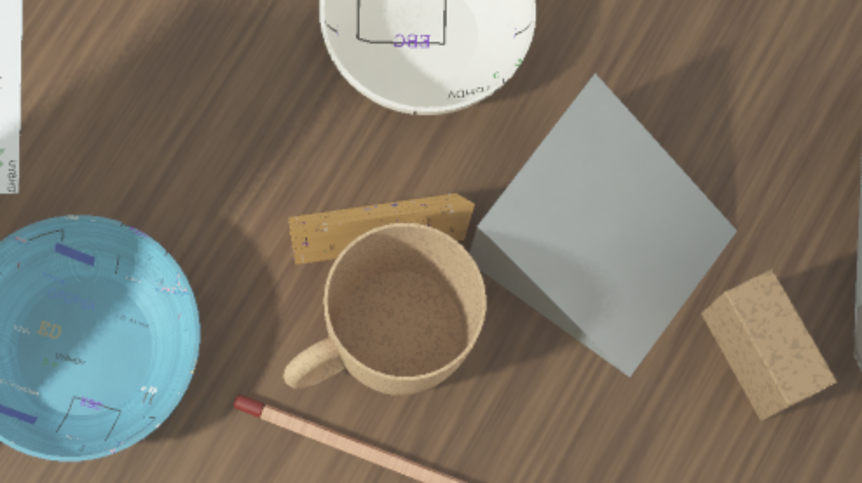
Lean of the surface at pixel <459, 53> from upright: 90°
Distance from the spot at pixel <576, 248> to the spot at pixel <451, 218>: 63 mm
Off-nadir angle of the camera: 16°
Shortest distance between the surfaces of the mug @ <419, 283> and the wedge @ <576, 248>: 15 mm
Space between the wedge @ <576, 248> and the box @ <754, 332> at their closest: 10 mm
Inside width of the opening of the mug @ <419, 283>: 71 mm
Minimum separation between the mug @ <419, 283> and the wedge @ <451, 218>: 7 mm
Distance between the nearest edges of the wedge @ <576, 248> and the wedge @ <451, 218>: 7 mm
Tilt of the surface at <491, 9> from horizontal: 33°
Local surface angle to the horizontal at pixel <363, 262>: 86°
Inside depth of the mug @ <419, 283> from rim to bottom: 64 mm
